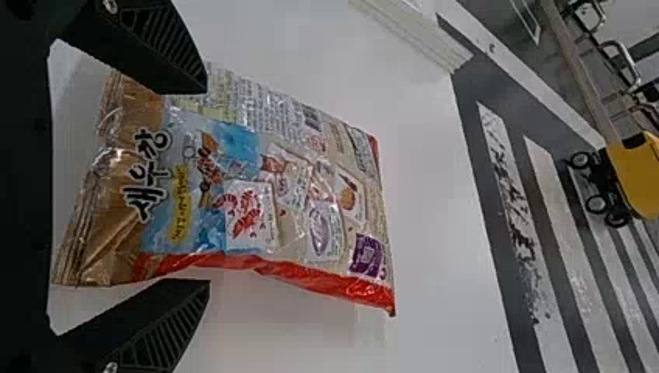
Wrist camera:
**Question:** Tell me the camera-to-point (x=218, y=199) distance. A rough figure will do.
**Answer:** 0.17 m.

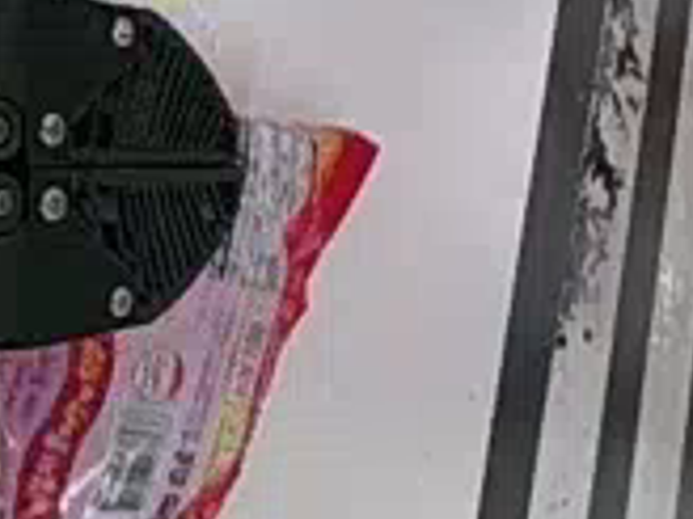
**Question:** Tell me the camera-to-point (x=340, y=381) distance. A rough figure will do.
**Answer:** 0.42 m.

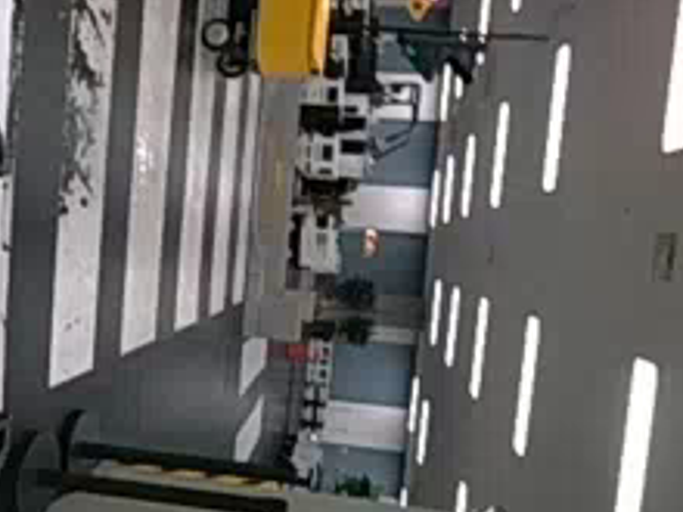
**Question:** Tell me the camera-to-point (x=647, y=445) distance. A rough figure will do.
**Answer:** 3.87 m.

